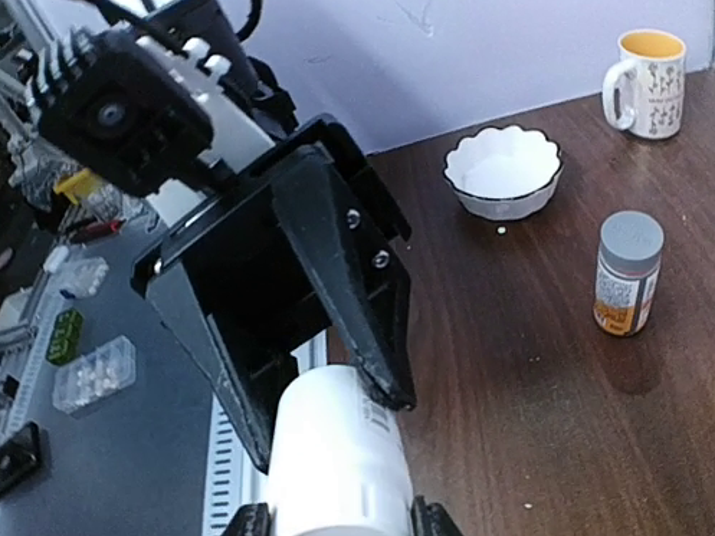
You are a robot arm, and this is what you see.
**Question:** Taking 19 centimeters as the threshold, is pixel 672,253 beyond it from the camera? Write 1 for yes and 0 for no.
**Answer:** 1

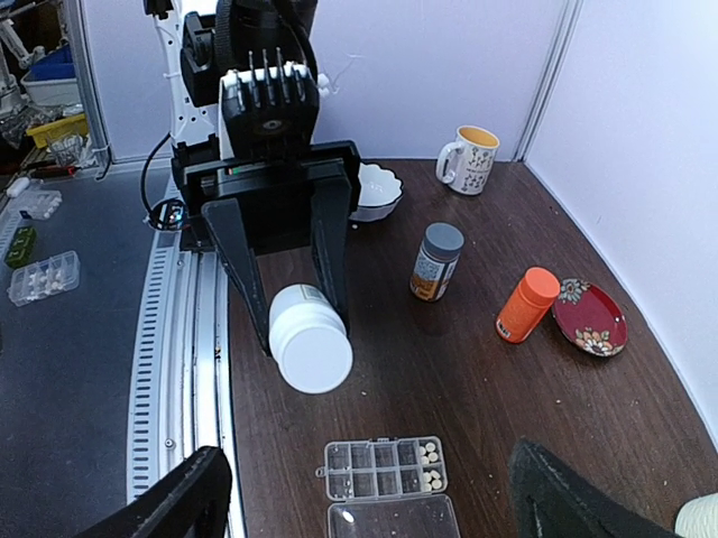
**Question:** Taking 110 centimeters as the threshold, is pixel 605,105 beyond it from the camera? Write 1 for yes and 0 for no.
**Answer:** 0

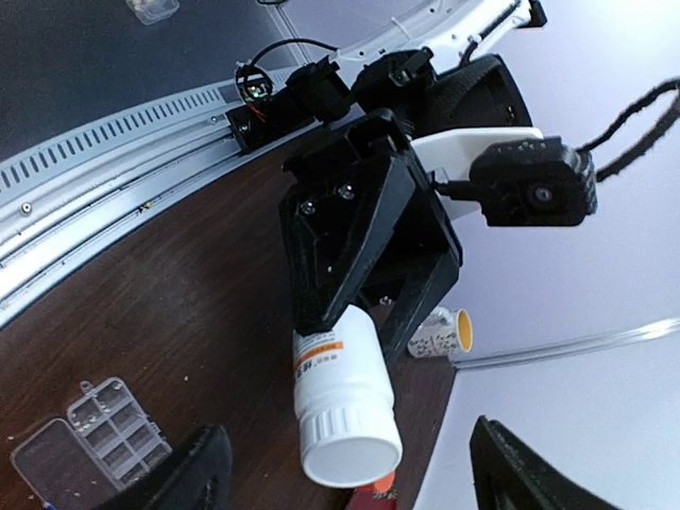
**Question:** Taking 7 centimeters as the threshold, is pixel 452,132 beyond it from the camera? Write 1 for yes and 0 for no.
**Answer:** 1

